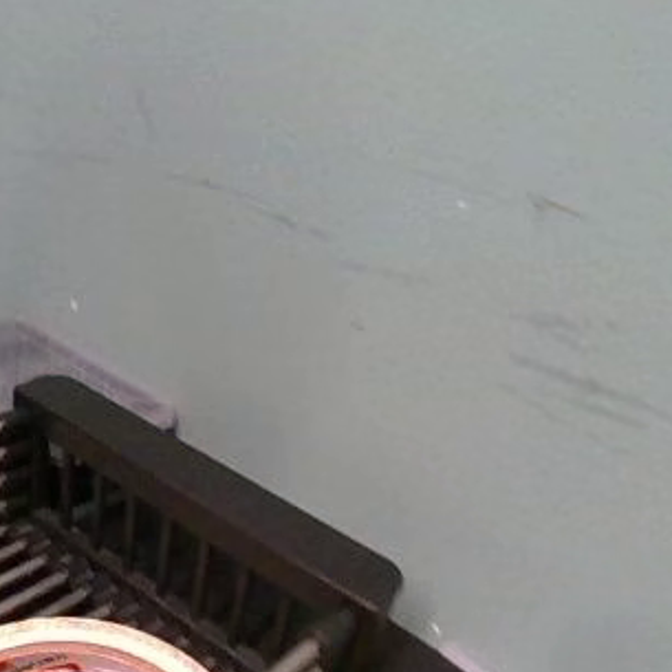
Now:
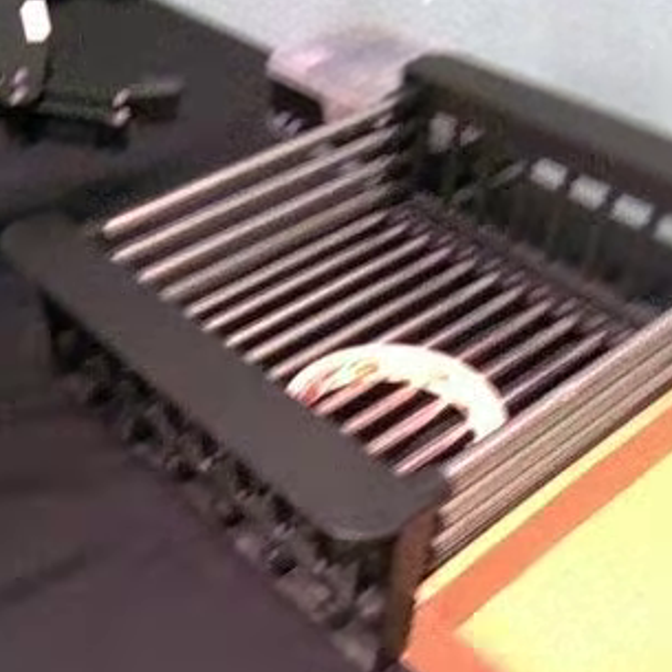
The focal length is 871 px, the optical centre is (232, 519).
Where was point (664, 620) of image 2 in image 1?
out of view
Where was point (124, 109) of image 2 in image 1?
out of view
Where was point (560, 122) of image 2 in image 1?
[155, 466]
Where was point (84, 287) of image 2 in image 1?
out of view
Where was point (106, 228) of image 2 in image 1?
out of view
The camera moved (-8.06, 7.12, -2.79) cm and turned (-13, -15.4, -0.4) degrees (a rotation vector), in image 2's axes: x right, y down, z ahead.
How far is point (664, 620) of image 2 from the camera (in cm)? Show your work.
Same point in image 1: out of view, so can't triangulate
Estimated depth ≈ 31.2 cm
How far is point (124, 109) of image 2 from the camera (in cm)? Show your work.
Same point in image 1: out of view, so can't triangulate
Estimated depth ≈ 37.2 cm
